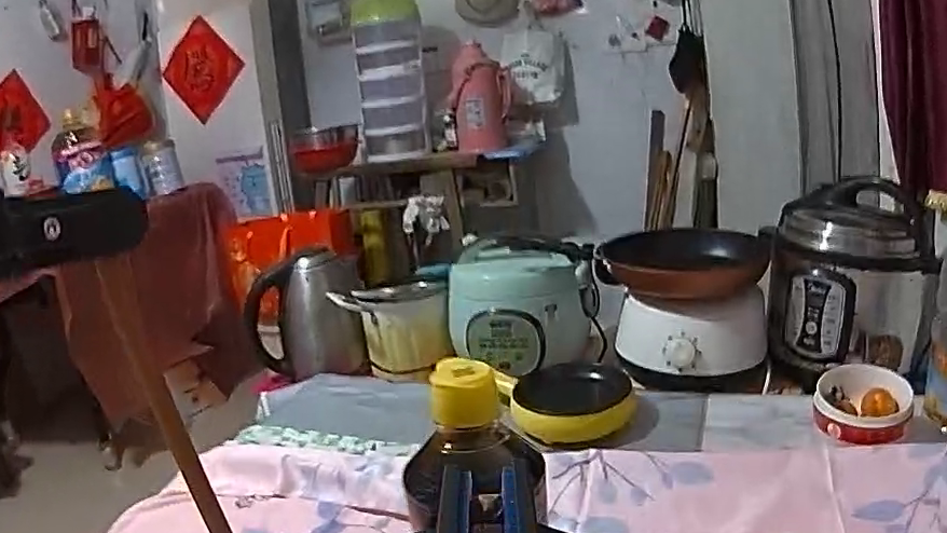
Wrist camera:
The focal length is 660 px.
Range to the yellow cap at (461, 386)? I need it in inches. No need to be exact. 12 inches, roughly.
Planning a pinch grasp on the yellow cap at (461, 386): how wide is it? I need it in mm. Something like 32 millimeters.
